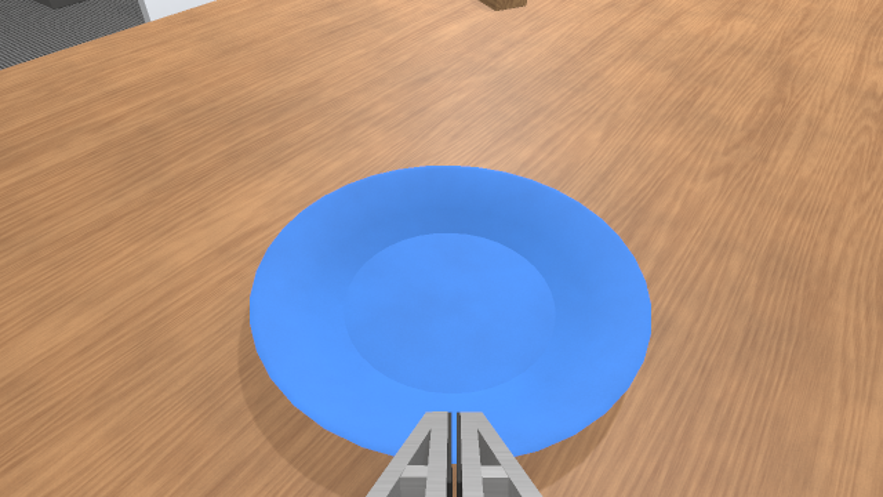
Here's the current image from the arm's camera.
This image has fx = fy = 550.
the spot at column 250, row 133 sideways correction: 138 mm left
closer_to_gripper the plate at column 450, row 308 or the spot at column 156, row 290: The plate
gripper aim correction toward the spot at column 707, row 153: 167 mm right, 57 mm up
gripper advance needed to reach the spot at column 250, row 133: 269 mm
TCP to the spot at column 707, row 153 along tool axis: 263 mm
